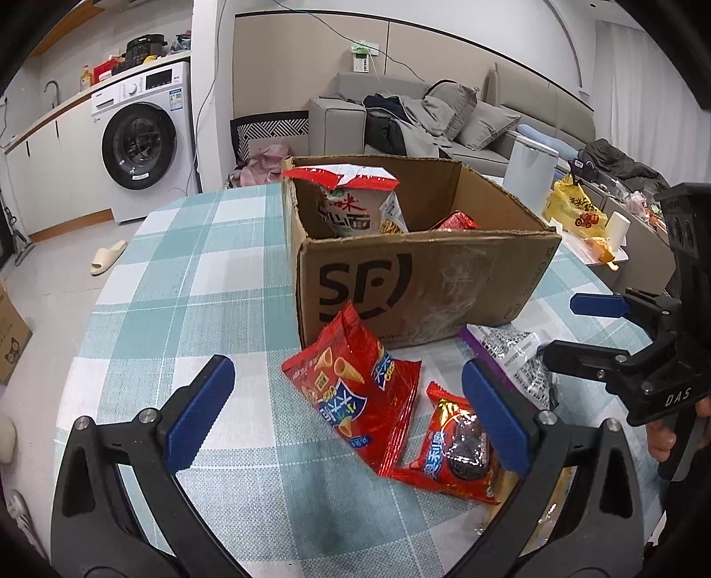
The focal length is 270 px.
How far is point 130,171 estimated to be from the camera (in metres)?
1.30

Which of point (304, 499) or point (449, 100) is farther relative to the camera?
point (449, 100)

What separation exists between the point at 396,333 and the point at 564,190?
113.7 cm

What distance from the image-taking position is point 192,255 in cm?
36.2

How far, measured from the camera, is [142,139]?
4.599ft

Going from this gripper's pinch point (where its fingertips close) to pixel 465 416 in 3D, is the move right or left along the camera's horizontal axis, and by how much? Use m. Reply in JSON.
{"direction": "right", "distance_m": 0.088}

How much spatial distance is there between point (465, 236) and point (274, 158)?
2245 millimetres

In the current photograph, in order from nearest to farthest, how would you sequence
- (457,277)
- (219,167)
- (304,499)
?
(304,499), (457,277), (219,167)

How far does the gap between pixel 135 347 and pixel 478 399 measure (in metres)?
0.32

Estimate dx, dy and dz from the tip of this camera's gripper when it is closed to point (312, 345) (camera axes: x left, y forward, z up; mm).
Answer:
(30, 95, -22)

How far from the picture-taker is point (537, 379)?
0.571ft

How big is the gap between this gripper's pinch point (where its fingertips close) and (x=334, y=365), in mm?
46

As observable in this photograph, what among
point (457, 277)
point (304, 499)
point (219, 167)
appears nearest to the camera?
point (304, 499)

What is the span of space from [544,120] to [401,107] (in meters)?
2.15

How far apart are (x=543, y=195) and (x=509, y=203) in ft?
2.39

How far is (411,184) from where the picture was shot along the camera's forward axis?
1.159ft

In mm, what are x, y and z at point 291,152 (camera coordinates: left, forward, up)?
(486, 2176, 1093)

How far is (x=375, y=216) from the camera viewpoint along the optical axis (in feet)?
0.75

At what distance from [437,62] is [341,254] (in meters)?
2.71

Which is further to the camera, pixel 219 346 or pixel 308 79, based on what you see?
pixel 308 79

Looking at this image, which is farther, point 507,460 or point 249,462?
point 249,462

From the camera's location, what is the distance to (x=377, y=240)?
0.551ft

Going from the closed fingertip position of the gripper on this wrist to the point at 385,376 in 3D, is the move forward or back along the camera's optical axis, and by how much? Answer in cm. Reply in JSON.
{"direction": "forward", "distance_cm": 5.0}

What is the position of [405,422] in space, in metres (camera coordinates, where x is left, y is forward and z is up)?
(-0.045, 0.188, -0.112)

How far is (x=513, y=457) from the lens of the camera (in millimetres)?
60

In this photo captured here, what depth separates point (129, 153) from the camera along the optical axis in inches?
53.86

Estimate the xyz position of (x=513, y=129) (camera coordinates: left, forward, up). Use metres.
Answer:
(-1.436, 1.794, 1.293)
